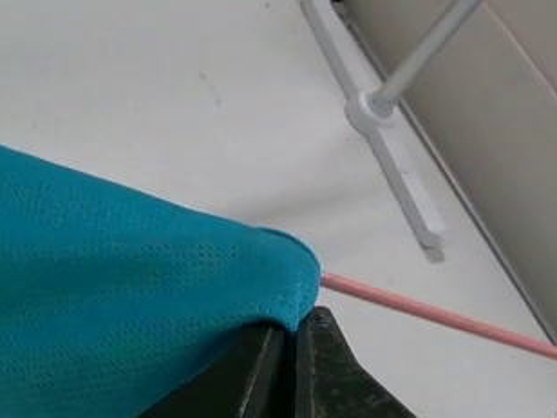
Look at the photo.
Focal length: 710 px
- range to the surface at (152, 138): 66 centimeters
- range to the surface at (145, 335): 14 centimeters
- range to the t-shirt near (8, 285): 15 centimeters
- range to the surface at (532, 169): 84 centimeters
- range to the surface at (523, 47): 82 centimeters
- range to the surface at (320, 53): 87 centimeters
